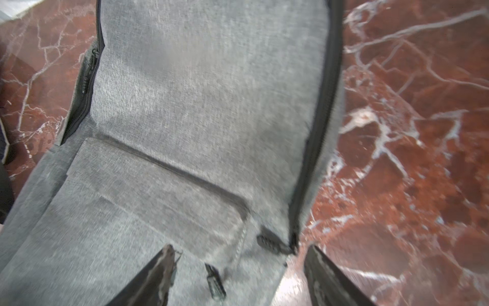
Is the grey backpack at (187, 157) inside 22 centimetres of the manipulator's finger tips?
yep
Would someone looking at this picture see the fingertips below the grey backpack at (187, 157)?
Yep.
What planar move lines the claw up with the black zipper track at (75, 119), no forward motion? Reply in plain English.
For the TCP to aim directly at the black zipper track at (75, 119), the required in-plane correction is 20.4 centimetres to the left and 2.9 centimetres up.
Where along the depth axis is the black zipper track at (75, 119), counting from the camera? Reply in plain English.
The z-distance from the camera to the black zipper track at (75, 119) is 21.2 centimetres.
